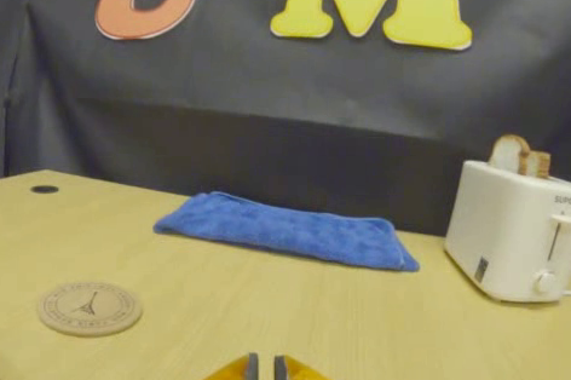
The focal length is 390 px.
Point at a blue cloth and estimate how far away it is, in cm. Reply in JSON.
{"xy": [217, 217], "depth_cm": 56.2}
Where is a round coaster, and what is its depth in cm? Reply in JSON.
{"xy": [88, 307], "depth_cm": 29.1}
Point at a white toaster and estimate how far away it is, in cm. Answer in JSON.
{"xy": [518, 213], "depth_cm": 36.9}
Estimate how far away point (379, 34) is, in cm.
59.3
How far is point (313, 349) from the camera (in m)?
0.286
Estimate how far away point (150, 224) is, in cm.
55.5
